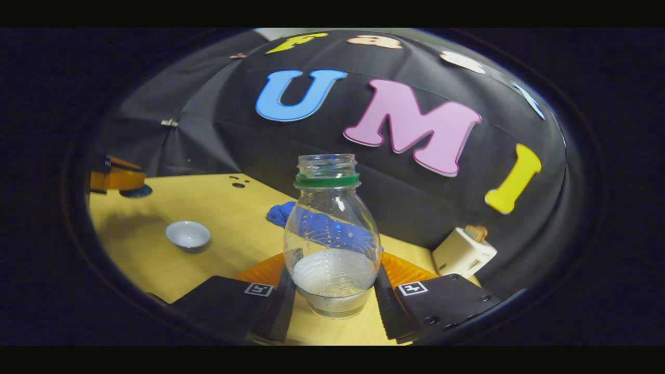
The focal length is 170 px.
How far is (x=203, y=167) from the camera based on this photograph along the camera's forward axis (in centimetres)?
64.9

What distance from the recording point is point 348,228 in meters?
0.090

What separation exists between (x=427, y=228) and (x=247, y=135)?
799 mm

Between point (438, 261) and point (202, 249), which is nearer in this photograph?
point (202, 249)

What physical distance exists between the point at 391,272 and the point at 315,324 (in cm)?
15.9

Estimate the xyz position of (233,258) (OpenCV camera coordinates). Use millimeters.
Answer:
(-160, 106, 240)

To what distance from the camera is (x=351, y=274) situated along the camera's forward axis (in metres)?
0.091

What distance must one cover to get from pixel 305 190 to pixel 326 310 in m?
0.100

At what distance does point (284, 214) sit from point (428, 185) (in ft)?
1.386

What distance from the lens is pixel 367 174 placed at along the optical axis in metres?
0.510

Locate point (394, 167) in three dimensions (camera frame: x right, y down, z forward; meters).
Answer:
(0.195, -0.121, 0.472)

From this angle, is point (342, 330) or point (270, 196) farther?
point (270, 196)

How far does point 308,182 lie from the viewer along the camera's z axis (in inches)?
3.43

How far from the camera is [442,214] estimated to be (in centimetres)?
45.9

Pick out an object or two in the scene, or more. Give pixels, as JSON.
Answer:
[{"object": "uncapped water bottle", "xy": [331, 234]}]

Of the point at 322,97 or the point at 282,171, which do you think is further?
the point at 282,171

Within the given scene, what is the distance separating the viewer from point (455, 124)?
36.2 cm

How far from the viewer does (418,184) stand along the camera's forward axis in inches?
18.16
